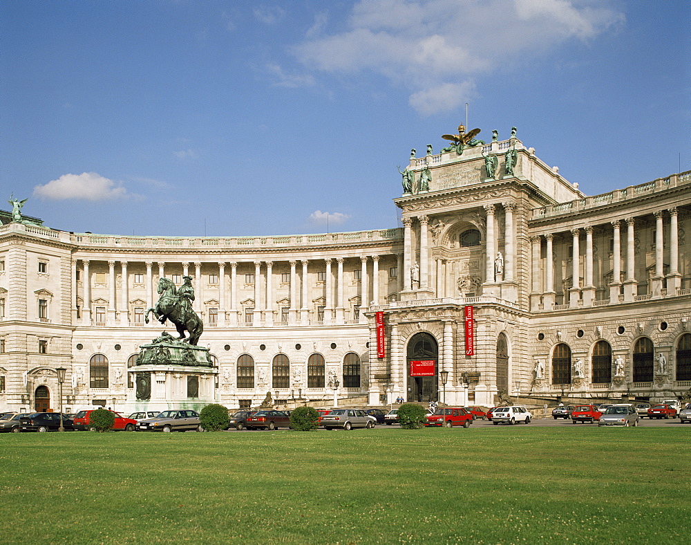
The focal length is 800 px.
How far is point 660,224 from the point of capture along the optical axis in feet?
252

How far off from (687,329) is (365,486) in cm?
6069

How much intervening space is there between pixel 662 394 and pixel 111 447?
56509 millimetres

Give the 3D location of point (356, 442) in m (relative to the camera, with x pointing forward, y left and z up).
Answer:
(34.84, -0.50, -7.38)

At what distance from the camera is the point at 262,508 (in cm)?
1667

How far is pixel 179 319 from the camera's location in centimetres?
5406

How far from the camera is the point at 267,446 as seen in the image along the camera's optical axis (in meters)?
32.7

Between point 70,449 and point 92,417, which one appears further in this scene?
point 92,417

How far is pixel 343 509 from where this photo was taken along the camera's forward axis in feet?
54.3

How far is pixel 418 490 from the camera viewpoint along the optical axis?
19.0 meters

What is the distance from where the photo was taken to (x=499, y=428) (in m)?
49.0

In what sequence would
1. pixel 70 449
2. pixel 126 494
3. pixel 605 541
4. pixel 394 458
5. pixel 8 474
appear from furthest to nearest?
1. pixel 70 449
2. pixel 394 458
3. pixel 8 474
4. pixel 126 494
5. pixel 605 541

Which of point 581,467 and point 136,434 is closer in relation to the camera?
point 581,467

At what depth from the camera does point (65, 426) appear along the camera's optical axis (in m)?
54.8

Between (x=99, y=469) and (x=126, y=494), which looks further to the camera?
(x=99, y=469)

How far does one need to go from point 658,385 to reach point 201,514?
216 ft

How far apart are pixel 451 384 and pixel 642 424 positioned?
88.3 feet

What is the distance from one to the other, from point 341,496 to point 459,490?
287cm

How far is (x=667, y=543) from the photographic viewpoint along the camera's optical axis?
13555 millimetres

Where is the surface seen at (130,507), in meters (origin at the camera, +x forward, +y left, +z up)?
(16.86, 4.53, -4.94)

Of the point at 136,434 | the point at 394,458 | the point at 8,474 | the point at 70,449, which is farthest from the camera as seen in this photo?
the point at 136,434

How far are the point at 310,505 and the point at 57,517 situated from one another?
5108mm

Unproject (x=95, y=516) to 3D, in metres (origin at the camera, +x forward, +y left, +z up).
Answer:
(15.92, 4.98, -4.84)
